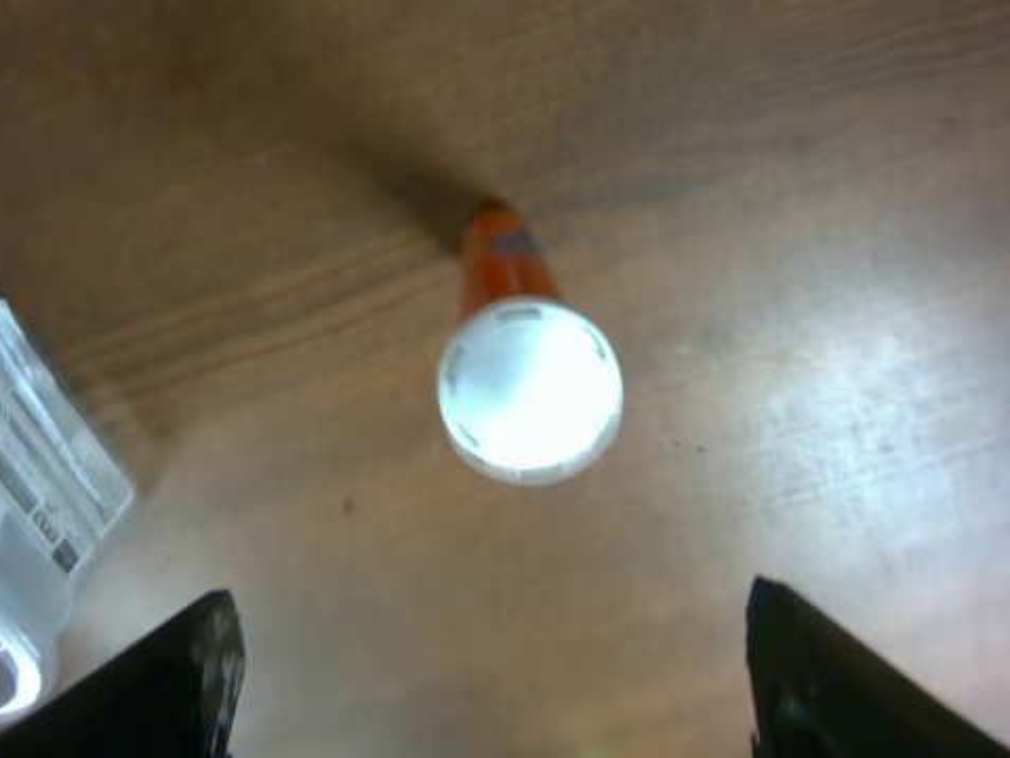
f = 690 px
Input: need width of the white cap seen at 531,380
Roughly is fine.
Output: About 0.03 m.
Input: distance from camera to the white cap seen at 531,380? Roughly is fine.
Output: About 0.13 m.
